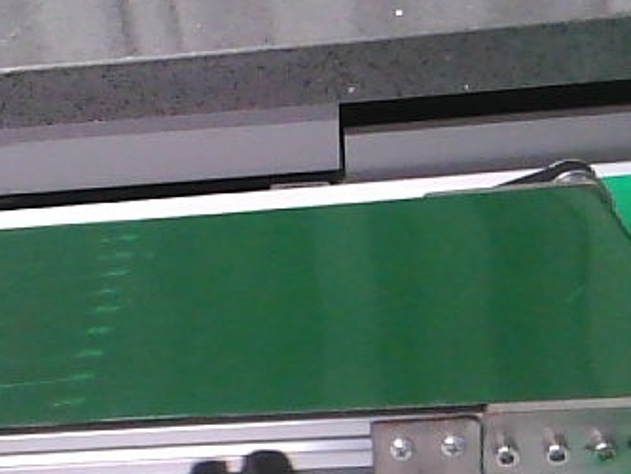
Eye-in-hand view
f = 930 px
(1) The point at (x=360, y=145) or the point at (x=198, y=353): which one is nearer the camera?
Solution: The point at (x=198, y=353).
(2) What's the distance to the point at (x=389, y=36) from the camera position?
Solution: 56.2 cm.
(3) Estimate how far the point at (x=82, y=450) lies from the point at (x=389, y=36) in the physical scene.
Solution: 34.6 cm.
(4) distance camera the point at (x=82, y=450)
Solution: 29.7 cm.
